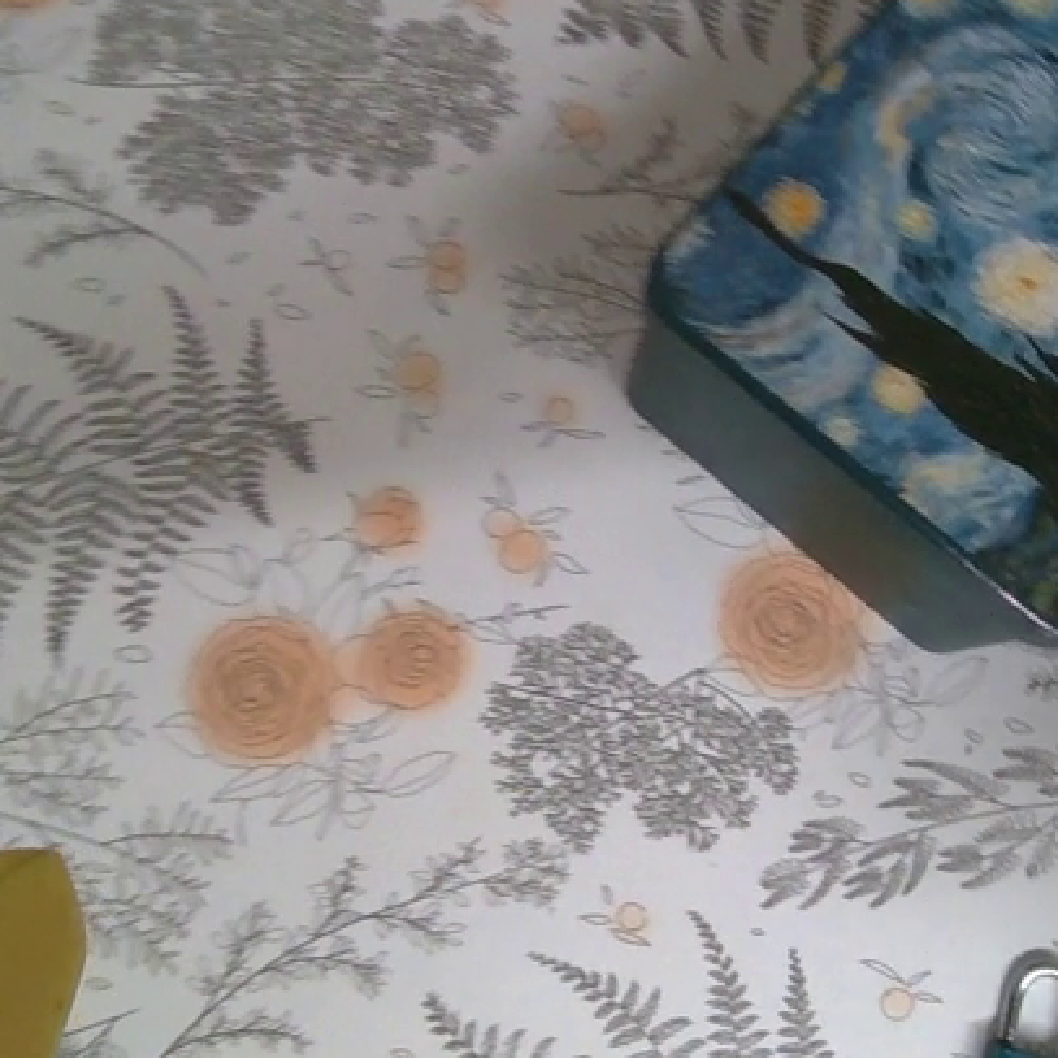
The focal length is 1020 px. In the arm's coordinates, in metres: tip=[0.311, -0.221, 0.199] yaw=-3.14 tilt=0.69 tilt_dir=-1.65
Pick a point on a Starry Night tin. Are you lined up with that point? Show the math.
Starry Night tin: pixel (1022, 284)
Going straight down, the gripper lands at: (531, 808)
Gap right in the picture ~ 0.108 m
Gap up in the picture ~ 0.115 m
Picture right, in the arm's axes = (cos(yaw), sin(yaw)) = (cos(-3.14), sin(-3.14)) = (-1.000, -0.002)
Picture up, in the arm's axes = (-sin(yaw), cos(yaw)) = (0.002, -1.000)
Move = gap right * picture right + gap up * picture up = 0.108 * (-1.000, -0.002) + 0.115 * (0.002, -1.000) = (-0.108, -0.115) m
New position = tip + move = (0.311, -0.221) + (-0.108, -0.115) = (0.203, -0.336) m
Length of the move = sqrt((-0.108)**2 + (-0.115)**2) = 0.158 m
Lined up (within 0.02 m)? 0.158 >= 0.02, so no
